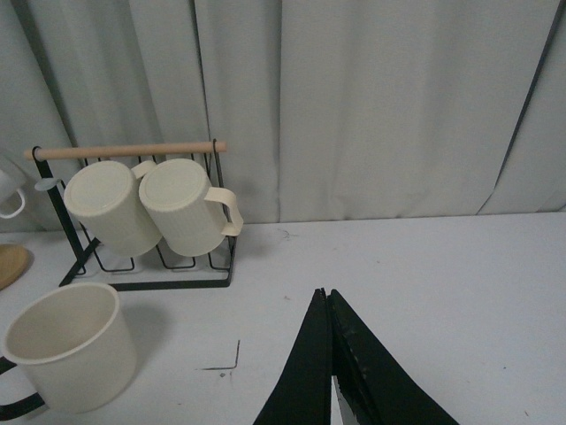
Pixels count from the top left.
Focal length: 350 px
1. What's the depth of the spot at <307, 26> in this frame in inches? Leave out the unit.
16.1
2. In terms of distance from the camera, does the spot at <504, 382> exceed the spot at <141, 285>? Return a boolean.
false
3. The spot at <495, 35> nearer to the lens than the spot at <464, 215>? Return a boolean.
true
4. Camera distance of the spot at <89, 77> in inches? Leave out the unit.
16.8
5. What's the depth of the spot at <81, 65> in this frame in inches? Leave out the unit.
16.5
